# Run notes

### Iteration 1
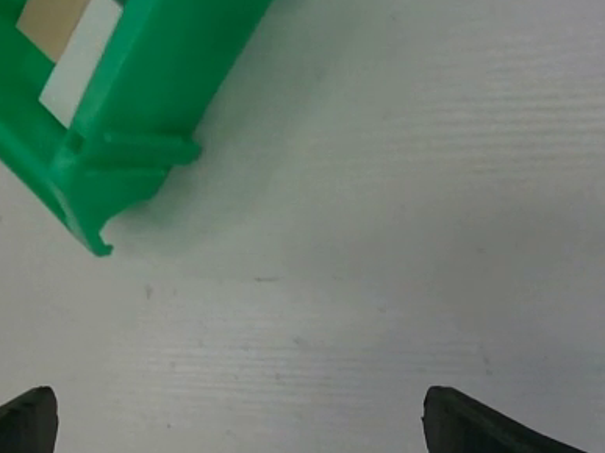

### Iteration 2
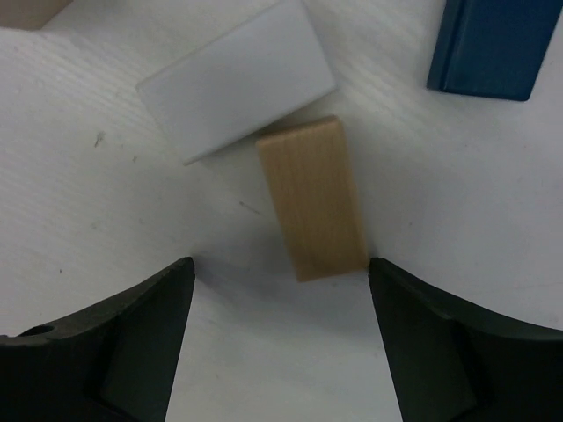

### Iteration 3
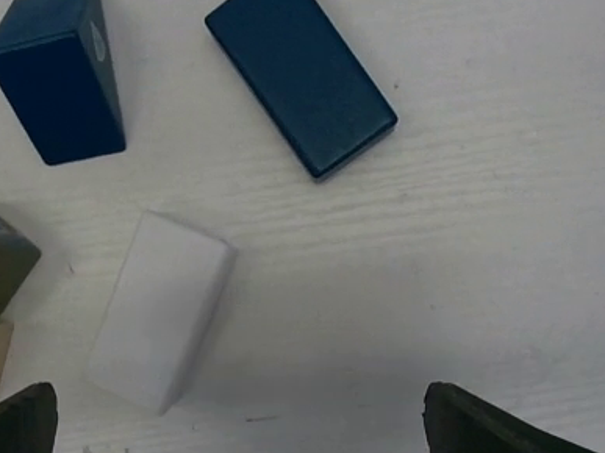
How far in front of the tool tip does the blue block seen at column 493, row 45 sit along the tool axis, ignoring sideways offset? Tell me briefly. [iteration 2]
About 2.3 centimeters.

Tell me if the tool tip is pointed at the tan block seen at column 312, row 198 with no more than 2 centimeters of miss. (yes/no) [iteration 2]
No

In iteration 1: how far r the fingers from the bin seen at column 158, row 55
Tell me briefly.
Approximately 12.0 centimeters.

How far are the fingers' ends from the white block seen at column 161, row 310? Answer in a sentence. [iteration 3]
It measures 5.4 centimeters.

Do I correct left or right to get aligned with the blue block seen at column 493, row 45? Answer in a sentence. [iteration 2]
It's right for the blue block seen at column 493, row 45.

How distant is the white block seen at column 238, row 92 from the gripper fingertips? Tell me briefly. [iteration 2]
About 7.2 centimeters.

